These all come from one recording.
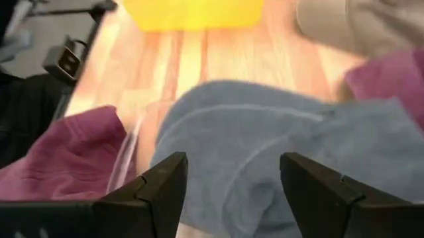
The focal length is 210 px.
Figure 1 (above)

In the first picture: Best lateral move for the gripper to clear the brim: left.
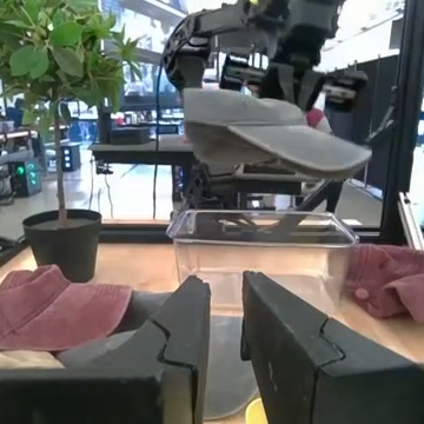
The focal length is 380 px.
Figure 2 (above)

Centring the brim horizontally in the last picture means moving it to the right.
